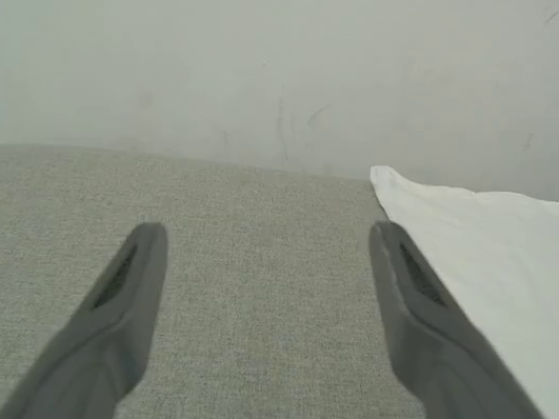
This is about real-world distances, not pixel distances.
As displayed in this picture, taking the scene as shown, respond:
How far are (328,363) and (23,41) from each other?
42.9 centimetres

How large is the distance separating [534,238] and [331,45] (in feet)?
0.827

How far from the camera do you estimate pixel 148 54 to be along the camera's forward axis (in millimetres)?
488

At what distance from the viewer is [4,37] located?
48.1 cm

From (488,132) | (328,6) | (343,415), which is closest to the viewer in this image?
(343,415)

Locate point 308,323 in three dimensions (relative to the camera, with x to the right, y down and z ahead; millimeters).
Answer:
(14, 55, 258)

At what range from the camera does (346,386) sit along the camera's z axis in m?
0.229

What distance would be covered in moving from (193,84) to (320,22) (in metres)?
0.140

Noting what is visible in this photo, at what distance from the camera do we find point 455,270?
0.999 ft

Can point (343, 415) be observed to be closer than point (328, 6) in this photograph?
Yes

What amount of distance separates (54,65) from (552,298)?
0.468 metres

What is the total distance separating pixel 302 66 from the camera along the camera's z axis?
0.491 metres

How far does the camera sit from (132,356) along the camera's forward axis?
0.271ft

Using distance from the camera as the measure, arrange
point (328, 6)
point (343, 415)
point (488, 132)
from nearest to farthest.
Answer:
point (343, 415) → point (328, 6) → point (488, 132)

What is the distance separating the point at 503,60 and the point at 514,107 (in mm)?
55

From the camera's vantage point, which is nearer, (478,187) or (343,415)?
(343,415)

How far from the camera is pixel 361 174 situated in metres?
0.563

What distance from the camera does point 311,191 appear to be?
0.371m

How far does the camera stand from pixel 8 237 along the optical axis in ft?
0.983

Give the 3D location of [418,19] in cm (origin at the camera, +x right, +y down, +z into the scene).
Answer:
(12.7, -17.3, 45.7)

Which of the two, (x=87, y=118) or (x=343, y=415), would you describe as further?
(x=87, y=118)

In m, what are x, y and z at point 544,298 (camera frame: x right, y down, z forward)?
(0.145, 0.049, 0.285)

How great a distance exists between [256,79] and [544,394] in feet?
1.209
